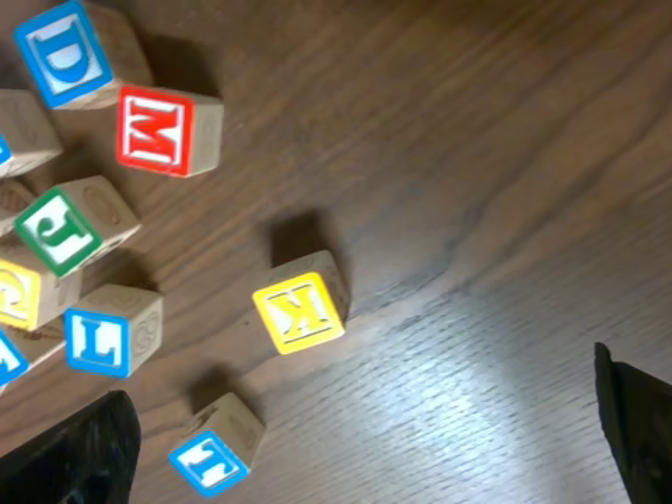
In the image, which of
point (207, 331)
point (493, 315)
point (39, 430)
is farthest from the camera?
point (39, 430)

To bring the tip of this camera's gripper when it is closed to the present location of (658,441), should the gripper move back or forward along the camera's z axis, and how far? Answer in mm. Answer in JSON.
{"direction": "back", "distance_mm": 20}

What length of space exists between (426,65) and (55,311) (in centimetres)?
20.1

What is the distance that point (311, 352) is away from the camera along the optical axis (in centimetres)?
22.7

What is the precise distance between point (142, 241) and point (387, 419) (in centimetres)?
15.1

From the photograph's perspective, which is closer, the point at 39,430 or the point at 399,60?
the point at 399,60

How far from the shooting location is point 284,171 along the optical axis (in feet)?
0.662

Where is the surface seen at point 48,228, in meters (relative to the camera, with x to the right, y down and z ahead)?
(-0.119, -0.010, 0.192)

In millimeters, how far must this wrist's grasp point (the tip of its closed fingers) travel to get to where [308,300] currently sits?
93

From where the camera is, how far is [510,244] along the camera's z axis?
0.197 m

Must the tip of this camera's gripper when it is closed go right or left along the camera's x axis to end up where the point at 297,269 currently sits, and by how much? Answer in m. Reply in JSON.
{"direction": "left", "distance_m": 0.020}

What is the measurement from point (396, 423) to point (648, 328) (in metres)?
0.128

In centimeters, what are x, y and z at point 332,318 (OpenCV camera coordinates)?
(-0.1, 2.7, 18.7)

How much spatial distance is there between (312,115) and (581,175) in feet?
0.380

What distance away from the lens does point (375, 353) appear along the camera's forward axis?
0.222 metres

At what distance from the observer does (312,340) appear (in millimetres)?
191

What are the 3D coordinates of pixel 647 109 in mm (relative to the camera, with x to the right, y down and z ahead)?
(124, -57, 174)

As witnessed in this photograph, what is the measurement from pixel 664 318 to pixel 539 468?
3.84 inches

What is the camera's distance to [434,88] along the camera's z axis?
0.183 m

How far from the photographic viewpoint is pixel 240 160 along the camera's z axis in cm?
20.3

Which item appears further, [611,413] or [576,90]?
[576,90]

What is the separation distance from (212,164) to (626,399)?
0.560 feet

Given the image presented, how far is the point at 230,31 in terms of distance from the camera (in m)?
0.188

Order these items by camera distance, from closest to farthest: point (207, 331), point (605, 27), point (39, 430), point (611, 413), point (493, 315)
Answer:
point (611, 413) < point (605, 27) < point (493, 315) < point (207, 331) < point (39, 430)

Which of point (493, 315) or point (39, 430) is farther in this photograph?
point (39, 430)

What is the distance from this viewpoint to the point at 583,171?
184mm

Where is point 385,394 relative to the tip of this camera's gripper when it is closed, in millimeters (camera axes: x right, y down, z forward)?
(22, 37, 133)
